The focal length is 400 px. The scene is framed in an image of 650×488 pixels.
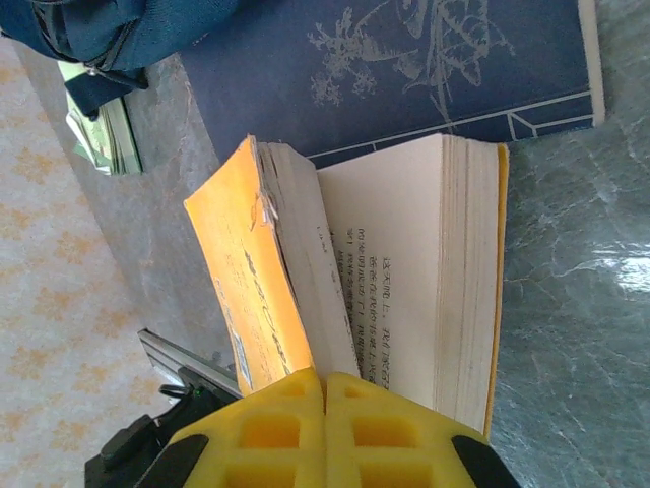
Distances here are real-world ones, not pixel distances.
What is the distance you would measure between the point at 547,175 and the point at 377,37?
66 millimetres

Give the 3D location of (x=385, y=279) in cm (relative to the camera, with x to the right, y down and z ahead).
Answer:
(1.6, 1.1, 11.5)

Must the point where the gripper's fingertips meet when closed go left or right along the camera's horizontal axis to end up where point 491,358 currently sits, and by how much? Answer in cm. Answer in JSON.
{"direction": "right", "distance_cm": 4.8}

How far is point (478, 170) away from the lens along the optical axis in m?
0.10

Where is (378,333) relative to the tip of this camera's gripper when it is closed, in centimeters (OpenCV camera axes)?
(1.5, -0.7, 2.8)

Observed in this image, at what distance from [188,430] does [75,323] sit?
2.371ft

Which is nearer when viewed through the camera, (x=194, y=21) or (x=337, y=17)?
(x=337, y=17)

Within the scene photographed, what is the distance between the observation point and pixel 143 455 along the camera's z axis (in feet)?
1.31

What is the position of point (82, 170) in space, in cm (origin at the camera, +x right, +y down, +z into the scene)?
(-33.1, -9.4, 52.8)

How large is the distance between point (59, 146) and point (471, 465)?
77.5 cm

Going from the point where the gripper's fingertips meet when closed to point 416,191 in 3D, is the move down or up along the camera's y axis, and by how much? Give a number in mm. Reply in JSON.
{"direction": "up", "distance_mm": 48}

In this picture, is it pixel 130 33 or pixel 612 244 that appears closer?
pixel 612 244

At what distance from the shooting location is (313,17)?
13.8cm

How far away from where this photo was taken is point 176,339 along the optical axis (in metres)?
0.52

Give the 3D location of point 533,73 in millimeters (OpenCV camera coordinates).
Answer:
(50, -41, 97)

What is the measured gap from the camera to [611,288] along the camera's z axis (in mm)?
112

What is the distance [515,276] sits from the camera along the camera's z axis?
0.434ft

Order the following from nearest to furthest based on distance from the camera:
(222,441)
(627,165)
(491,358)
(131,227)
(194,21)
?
(222,441) < (627,165) < (491,358) < (194,21) < (131,227)

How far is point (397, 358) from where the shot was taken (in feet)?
0.38

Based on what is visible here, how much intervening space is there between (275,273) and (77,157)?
53.7 centimetres

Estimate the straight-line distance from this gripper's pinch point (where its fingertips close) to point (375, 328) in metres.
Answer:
0.03

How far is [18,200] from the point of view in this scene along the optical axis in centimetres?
61.2

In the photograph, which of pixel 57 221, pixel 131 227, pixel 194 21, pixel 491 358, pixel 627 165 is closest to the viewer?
pixel 627 165

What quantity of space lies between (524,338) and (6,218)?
734 mm

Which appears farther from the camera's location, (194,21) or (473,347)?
(194,21)

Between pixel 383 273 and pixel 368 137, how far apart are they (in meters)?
0.05

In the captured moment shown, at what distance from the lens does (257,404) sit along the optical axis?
0.07 metres
